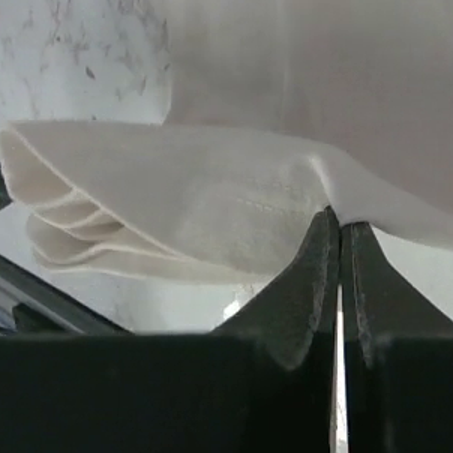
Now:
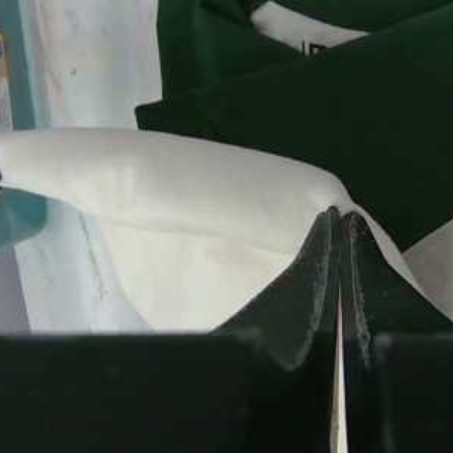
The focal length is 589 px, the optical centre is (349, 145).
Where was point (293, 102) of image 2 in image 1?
out of view
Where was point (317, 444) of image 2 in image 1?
on the gripper
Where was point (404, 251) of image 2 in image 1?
out of view
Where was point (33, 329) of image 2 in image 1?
out of view
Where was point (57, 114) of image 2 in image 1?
out of view
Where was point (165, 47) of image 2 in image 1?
out of view
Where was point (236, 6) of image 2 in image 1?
out of view
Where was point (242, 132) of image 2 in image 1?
out of view
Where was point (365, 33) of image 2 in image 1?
out of view
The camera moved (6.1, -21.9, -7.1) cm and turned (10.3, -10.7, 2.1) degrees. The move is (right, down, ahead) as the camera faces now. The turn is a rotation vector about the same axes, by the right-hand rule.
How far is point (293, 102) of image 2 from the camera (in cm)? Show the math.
Same point in image 1: out of view, so can't triangulate
Depth ≈ 26.7 cm
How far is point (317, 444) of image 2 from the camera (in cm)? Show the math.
Same point in image 1: it moves with the camera, so can't triangulate
Depth ≈ 5.7 cm
